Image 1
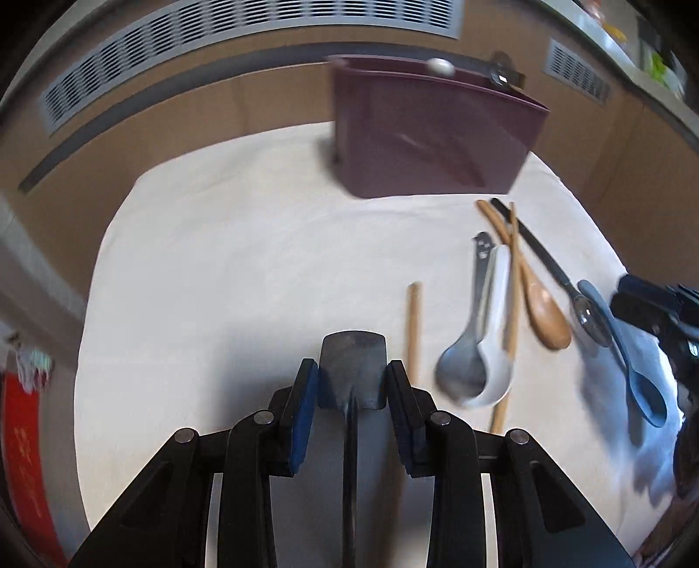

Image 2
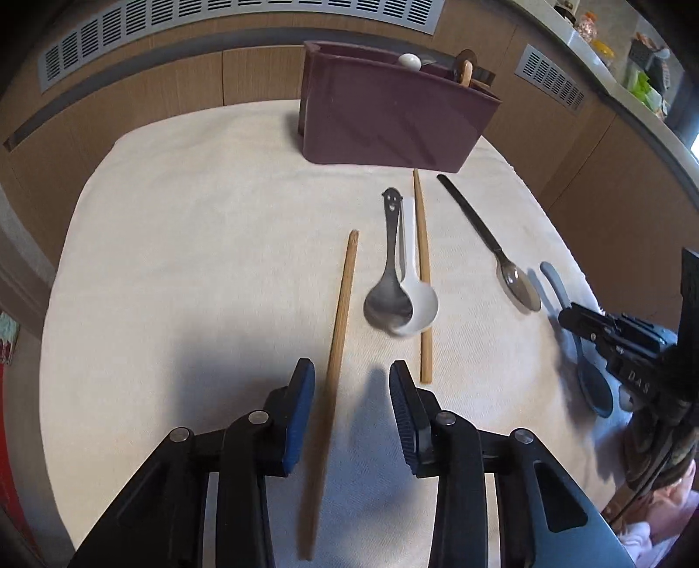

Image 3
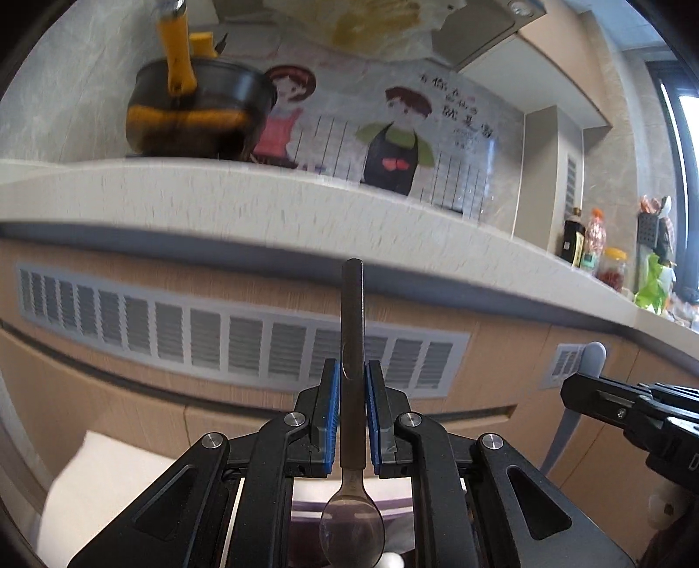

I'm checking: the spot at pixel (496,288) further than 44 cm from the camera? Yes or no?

No

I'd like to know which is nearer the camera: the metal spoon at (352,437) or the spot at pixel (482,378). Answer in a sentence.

The metal spoon at (352,437) is nearer.

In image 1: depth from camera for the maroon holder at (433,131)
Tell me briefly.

Close to 15.0 cm.

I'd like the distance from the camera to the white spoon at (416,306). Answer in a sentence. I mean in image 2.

The camera is 16.6 cm from the white spoon at (416,306).

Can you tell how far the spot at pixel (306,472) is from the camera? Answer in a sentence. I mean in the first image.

It's roughly 10.7 cm from the lens.

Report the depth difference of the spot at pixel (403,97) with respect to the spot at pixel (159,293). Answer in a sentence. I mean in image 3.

The gap is 49.7 cm.

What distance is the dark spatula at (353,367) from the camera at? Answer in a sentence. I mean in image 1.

I'd estimate 11.1 cm.

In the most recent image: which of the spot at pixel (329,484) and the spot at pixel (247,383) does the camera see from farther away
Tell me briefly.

Looks like the spot at pixel (329,484).

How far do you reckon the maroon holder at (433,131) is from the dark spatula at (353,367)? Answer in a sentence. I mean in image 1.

The distance is about 15.5 cm.

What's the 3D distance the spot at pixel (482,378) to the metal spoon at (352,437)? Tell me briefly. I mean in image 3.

Close to 24.6 cm.

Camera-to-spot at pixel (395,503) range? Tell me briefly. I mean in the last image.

Roughly 16.9 cm.

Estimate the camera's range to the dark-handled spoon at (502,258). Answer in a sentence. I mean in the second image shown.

The dark-handled spoon at (502,258) sits about 20.3 cm away.

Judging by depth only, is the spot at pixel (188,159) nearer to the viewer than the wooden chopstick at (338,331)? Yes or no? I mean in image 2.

No

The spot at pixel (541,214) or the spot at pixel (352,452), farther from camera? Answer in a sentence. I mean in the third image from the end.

The spot at pixel (541,214) is more distant.

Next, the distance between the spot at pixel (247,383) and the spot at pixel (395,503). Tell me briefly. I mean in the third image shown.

Around 16.9 cm, point to point.

